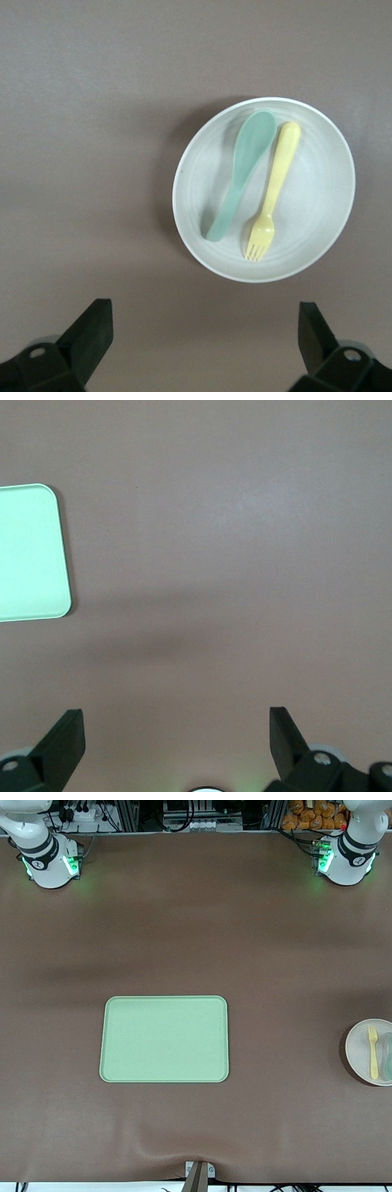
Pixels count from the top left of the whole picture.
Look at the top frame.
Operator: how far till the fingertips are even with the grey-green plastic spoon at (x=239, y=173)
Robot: 17 centimeters forward.
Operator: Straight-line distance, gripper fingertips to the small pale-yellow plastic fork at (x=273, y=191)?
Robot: That's about 21 centimeters.
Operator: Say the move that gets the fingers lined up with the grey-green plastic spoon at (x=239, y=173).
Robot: 2 centimeters to the right and 7 centimeters up, roughly.
